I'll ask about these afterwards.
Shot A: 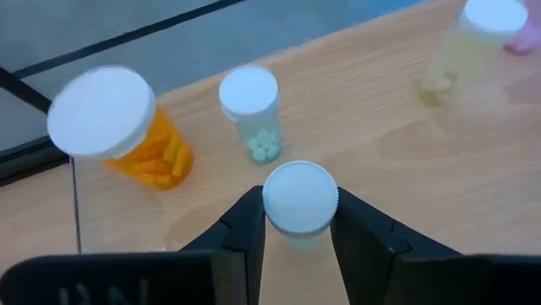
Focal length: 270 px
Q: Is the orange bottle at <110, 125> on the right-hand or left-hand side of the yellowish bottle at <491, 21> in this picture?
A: left
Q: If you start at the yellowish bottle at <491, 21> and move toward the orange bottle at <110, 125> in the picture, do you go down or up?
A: down
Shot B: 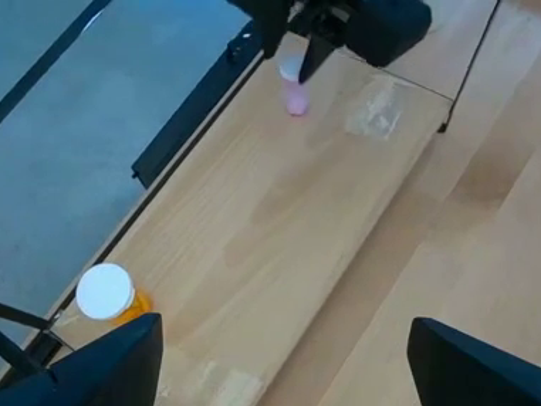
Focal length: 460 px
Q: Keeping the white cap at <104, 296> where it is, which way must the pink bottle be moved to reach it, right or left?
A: left
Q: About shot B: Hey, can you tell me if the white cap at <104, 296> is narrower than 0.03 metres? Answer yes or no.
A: no
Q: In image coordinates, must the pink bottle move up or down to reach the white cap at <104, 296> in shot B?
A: down
